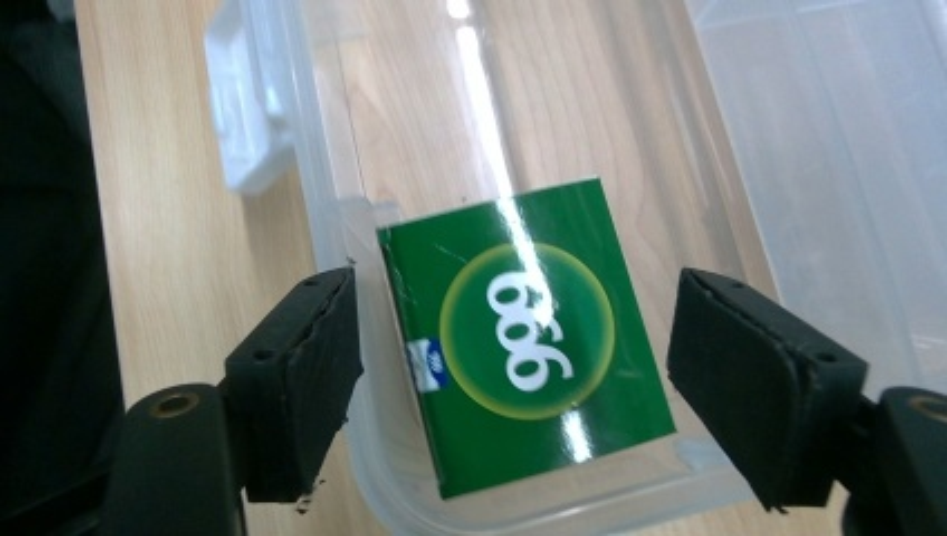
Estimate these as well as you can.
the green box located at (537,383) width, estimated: 7.2 cm
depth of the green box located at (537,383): 14.8 cm
